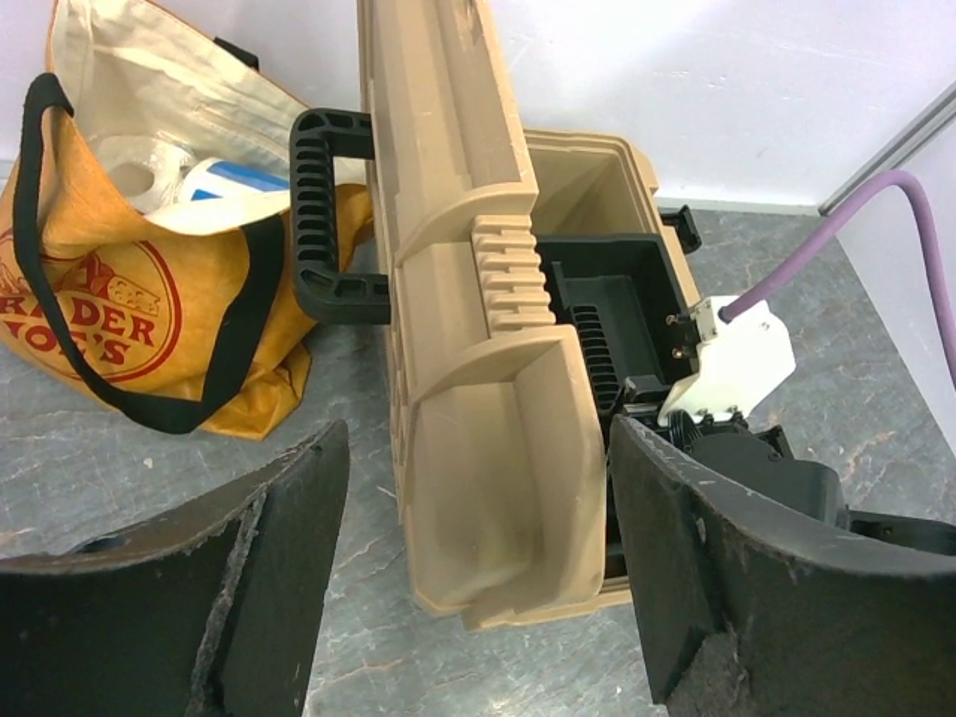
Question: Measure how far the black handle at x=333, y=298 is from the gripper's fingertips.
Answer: roughly 0.165 m

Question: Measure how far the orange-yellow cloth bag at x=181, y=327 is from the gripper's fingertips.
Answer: roughly 0.389 m

